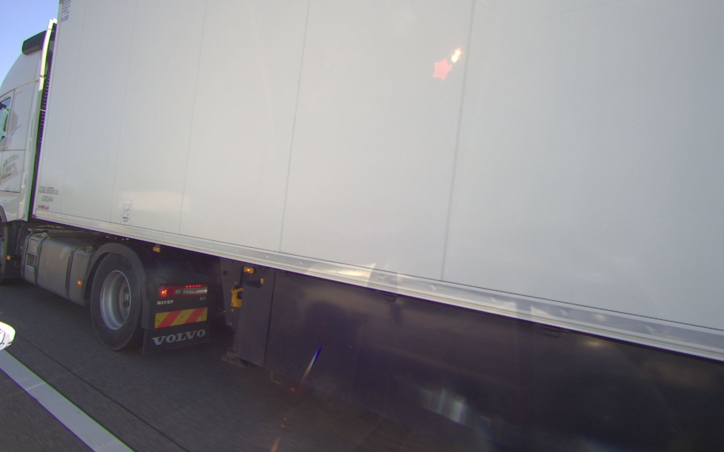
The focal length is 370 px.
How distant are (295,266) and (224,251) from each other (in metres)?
0.73

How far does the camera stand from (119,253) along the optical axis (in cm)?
425

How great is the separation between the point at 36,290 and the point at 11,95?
299 cm

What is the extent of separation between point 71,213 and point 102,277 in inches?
32.4

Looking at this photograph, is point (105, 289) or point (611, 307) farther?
point (105, 289)

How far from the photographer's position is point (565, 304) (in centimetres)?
172

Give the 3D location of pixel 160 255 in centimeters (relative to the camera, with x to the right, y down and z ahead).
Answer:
(-265, 24, 485)

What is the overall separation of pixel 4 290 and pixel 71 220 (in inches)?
101

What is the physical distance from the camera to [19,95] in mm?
5716

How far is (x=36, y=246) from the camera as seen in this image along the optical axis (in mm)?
4889

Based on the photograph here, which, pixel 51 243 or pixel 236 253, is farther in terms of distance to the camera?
pixel 51 243

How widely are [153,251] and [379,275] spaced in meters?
3.93

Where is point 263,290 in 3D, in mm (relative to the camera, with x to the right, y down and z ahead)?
(-851, 449, 3167)

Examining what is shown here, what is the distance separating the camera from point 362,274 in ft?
7.23

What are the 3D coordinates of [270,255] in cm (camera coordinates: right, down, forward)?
(-67, 14, 266)

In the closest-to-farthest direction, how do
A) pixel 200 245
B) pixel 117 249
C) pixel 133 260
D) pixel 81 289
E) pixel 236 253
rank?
pixel 236 253
pixel 200 245
pixel 133 260
pixel 81 289
pixel 117 249

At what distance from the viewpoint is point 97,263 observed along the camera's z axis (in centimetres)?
416

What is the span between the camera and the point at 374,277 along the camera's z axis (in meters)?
2.14

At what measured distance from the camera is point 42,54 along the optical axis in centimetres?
547

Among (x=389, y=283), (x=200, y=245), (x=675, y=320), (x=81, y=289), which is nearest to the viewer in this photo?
(x=675, y=320)

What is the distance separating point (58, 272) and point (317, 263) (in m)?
4.12

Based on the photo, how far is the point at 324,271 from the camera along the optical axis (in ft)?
7.79

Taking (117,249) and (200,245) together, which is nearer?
(200,245)
